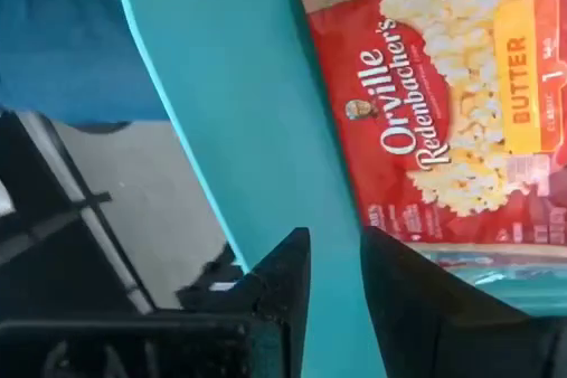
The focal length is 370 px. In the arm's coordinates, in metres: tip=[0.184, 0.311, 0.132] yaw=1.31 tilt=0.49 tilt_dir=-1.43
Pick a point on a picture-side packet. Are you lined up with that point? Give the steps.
Picture-side packet: at (464, 109)
Where the gripper would land: (387, 152)
Error right in the image: about 0.026 m
Error up in the image: about 0.022 m
Image right, in the arm's axes = (cos(yaw), sin(yaw)) = (cos(1.31), sin(1.31)) = (0.258, 0.966)
Image up, in the arm's axes = (-sin(yaw), cos(yaw)) = (-0.966, 0.258)
Move = error right * image right + error up * image up = 0.026 * (0.258, 0.966) + 0.022 * (-0.966, 0.258) = (-0.015, 0.031) m
Target = tip + move = (0.184, 0.311) + (-0.015, 0.031) = (0.169, 0.342) m
Distance to move = sqrt((-0.015)^2 + 0.031^2) = 0.034 m
Lined up (within 0.02 m)? 0.034 >= 0.02, so no
